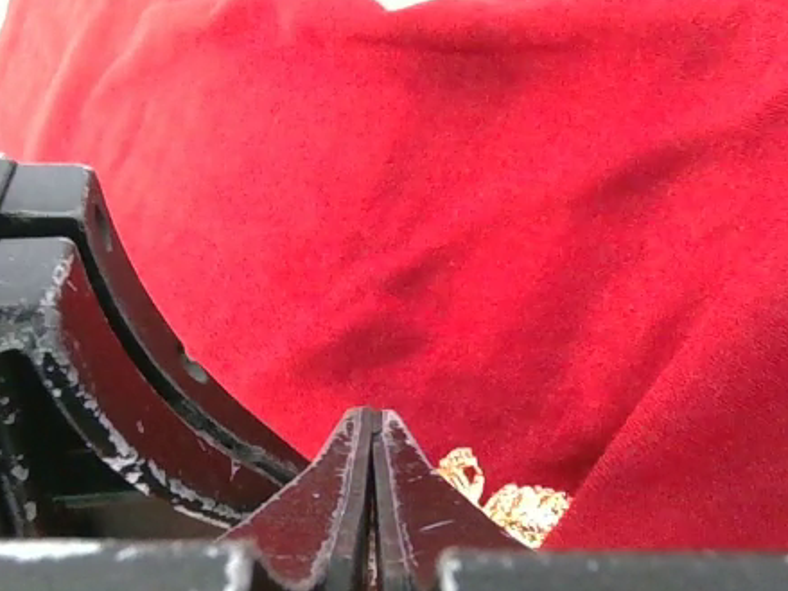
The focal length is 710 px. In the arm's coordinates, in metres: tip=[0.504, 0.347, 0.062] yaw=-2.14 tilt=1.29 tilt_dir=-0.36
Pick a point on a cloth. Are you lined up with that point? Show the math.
Cloth: pixel (512, 142)
Going straight down, the gripper lands at: (370, 423)
Error right in the picture: about 0.025 m
Error up in the picture: about 0.078 m
Picture right, in the arm's axes = (cos(yaw), sin(yaw)) = (cos(-2.14), sin(-2.14)) = (-0.539, -0.842)
Picture up, in the arm's axes = (-sin(yaw), cos(yaw)) = (0.842, -0.539)
Move = error right * picture right + error up * picture up = 0.025 * (-0.539, -0.842) + 0.078 * (0.842, -0.539) = (0.052, -0.063) m
New position = tip + move = (0.504, 0.347) + (0.052, -0.063) = (0.556, 0.284) m
Distance to move = sqrt(0.052^2 + (-0.063)^2) = 0.082 m
Lined up (within 0.02 m)? 0.082 >= 0.02, so no
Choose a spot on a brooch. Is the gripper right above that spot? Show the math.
Brooch: pixel (512, 498)
Going straight down, the gripper lands at: (370, 423)
Error right in the picture: about 0.017 m
Error up in the picture: about -0.013 m
Picture right, in the arm's axes = (cos(yaw), sin(yaw)) = (cos(-2.14), sin(-2.14)) = (-0.539, -0.842)
Picture up, in the arm's axes = (-sin(yaw), cos(yaw)) = (0.842, -0.539)
Move = error right * picture right + error up * picture up = 0.017 * (-0.539, -0.842) + (-0.013) * (0.842, -0.539) = (-0.020, -0.007) m
New position = tip + move = (0.504, 0.347) + (-0.020, -0.007) = (0.484, 0.340) m
Distance to move = sqrt((-0.020)^2 + (-0.007)^2) = 0.021 m
Lined up (within 0.02 m)? 0.021 >= 0.02, so no
